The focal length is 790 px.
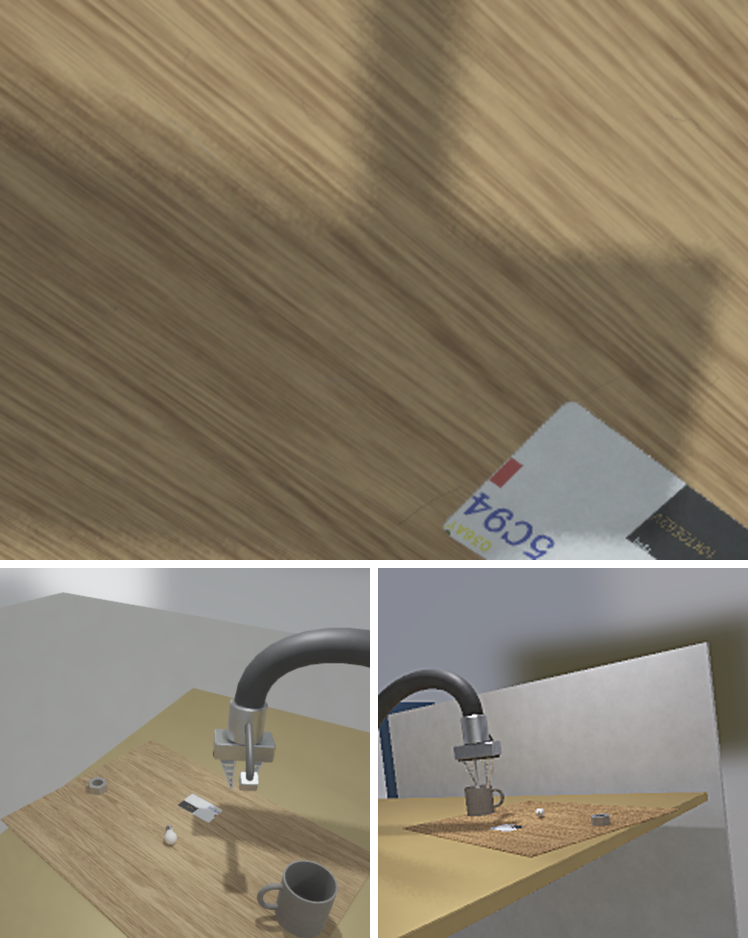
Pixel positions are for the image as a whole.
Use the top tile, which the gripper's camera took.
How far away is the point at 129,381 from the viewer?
206mm

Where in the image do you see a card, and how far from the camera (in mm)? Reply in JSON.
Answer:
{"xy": [611, 536], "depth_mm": 221}

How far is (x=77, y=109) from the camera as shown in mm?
181

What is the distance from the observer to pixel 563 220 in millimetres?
188

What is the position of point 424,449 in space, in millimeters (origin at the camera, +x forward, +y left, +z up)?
(212, -14, -46)

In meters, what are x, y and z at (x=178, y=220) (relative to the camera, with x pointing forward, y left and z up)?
(0.190, 0.047, 0.014)

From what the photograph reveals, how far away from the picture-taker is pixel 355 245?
0.628ft

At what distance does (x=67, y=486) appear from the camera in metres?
0.22

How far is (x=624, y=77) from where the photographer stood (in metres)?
0.18

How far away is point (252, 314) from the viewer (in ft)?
0.65

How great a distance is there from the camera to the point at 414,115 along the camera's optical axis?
18.0 cm
